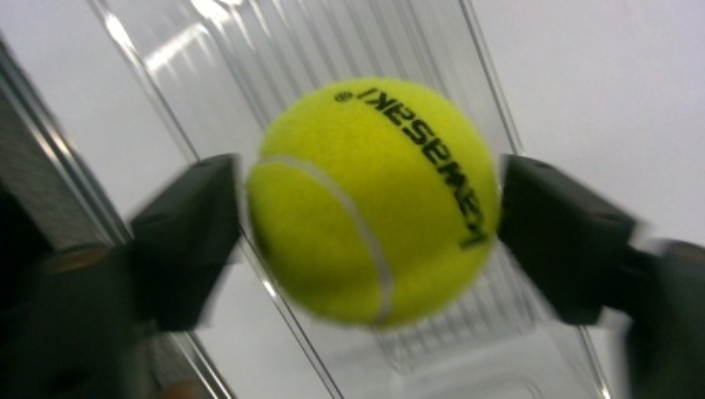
Tell me the distance from the viewpoint to the point at 539,338. [centimetres]
Roughly 21.4 centimeters.

How far away does the point at 549,206 sit from the point where this was shot? [centimetres]
Maybe 8.2 centimeters.

Work out how far the point at 539,338 is from the point at 223,44. [centimetres]
roughly 24.1 centimeters

which of the point at 552,341 and the point at 223,44 does the camera see from farther away
The point at 552,341 is deeper.

What is the Euclidean distance between the point at 549,206 and the point at 670,170? [centimetres]
Straight line: 15.5 centimeters.

Give the depth of the point at 670,170 relative to the camera. [centimetres]
The camera is 18.2 centimeters from the point at 670,170.

